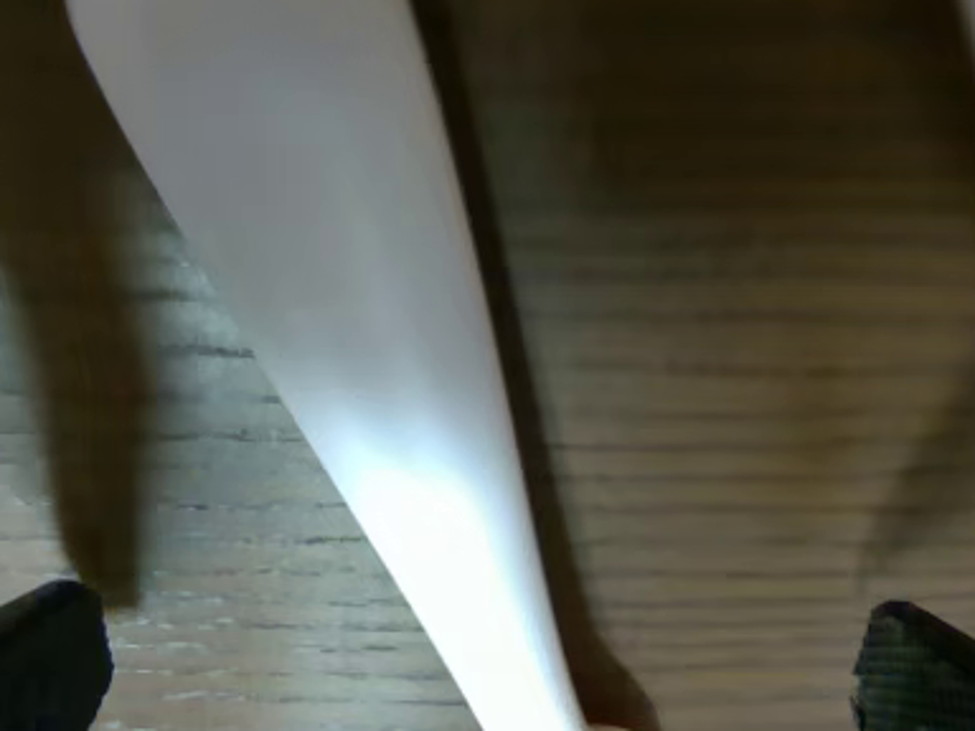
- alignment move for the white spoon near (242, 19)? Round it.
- Approximately 2cm left and 7cm up.
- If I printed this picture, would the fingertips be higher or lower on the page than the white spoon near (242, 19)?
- The fingertips are lower in the picture.
